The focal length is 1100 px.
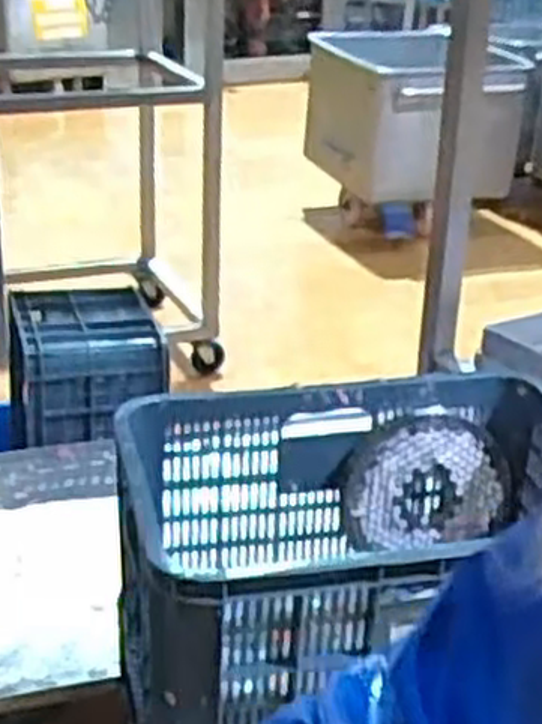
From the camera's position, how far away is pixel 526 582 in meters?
0.33

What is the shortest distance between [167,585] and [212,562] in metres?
0.34

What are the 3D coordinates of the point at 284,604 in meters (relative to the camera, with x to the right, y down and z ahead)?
(0.011, 0.212, 0.974)

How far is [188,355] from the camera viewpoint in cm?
296.7

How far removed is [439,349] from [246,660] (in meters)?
1.19

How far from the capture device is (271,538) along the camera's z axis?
133.6cm

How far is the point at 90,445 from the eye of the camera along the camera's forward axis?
193.8cm

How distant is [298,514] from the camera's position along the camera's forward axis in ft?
4.39

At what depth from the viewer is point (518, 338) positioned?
6.866 feet

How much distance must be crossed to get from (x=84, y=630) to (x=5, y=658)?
0.12 metres

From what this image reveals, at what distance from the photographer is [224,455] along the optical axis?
4.276 feet

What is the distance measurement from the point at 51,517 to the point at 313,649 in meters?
0.88

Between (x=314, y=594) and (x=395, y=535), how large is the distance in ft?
1.29

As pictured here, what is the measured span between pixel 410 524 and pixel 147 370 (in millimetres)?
739

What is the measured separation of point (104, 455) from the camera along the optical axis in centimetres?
194.1

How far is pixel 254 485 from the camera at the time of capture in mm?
1321

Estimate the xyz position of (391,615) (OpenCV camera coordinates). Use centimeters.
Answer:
(11.1, 23.4, 103.3)

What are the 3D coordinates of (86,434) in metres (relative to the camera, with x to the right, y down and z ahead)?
(-0.327, 0.128, 1.944)
